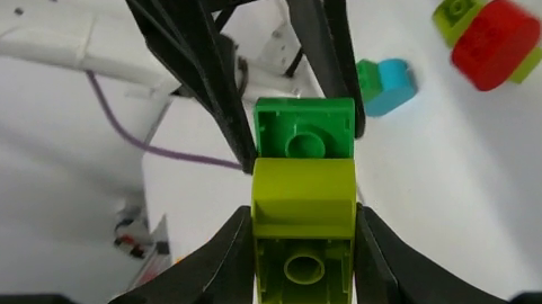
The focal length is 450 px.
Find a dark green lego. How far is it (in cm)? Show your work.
Pixel: (369, 76)
Opposite edges: (365, 60), (373, 98)
Size in the image = √((373 - 365)² + (98 - 60)²) = 39 px
True size ≈ 3.6 cm
Depth = focal length · true size / size in the image = 450 · 3.6 / 39 = 41.5 cm
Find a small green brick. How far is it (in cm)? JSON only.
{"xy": [456, 11], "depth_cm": 38.4}
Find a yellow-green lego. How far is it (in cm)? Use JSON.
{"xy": [532, 61], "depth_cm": 33.4}
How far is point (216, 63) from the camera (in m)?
0.14
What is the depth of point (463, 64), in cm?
32.9
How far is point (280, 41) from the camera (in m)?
0.63
